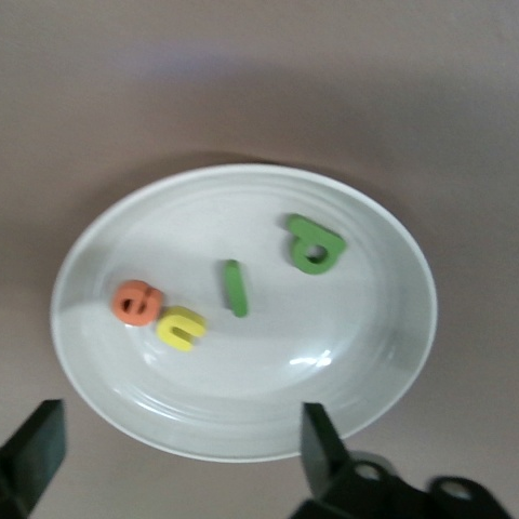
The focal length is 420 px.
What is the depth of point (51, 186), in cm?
20.4
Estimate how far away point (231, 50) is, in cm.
17.4
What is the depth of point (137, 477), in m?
0.326
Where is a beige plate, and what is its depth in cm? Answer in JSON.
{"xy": [363, 369], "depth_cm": 24.8}
